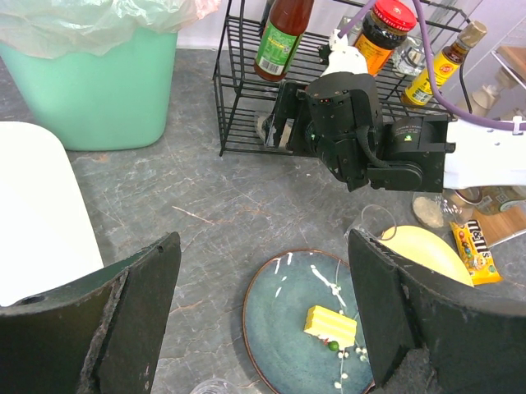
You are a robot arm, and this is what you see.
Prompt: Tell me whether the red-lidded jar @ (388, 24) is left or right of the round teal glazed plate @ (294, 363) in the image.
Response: right

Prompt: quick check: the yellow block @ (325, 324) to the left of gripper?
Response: no

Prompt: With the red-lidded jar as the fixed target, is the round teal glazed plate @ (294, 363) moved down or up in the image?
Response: up

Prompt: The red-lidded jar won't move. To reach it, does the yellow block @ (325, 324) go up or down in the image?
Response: up

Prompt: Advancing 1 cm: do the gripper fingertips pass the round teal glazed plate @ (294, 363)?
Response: no

